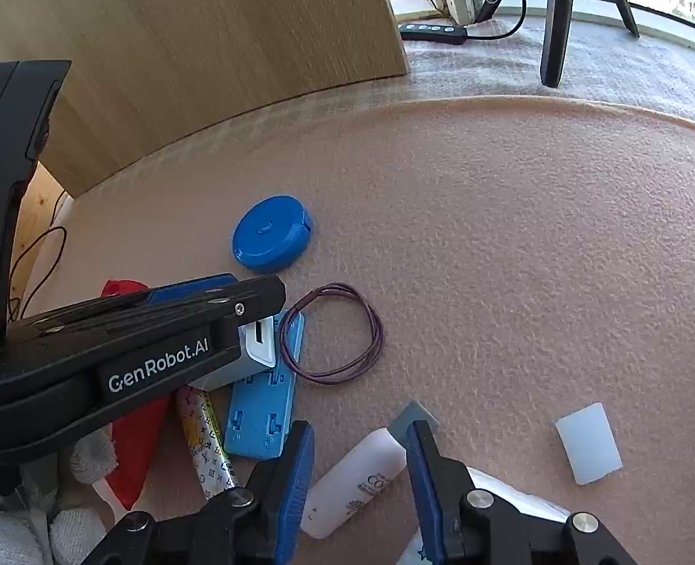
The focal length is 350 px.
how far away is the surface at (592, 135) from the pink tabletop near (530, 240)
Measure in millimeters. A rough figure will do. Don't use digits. Ninety-nine millimetres.
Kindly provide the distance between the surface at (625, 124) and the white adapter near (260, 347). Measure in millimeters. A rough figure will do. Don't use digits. Two hundred sixty-four millimetres.
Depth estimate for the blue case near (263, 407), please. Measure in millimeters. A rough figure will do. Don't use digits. One hundred sixty millimetres.
